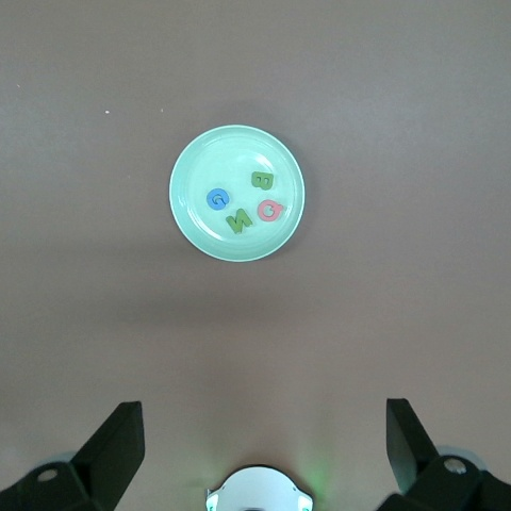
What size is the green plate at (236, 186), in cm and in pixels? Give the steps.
Real size: about 19.7 cm
Edge pixels: (236, 126), (236, 261)
Apparent size = 261 - 126 = 135 px
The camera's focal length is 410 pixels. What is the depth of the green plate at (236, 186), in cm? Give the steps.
Depth = focal length * real size / apparent size = 410 * 19.7 / 135 = 59.8 cm
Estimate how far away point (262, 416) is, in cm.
70.1
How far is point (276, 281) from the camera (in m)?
0.651
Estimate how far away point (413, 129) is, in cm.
60.0
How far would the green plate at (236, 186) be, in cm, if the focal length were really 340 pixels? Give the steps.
Depth = focal length * real size / apparent size = 340 * 19.7 / 135 = 49.6 cm
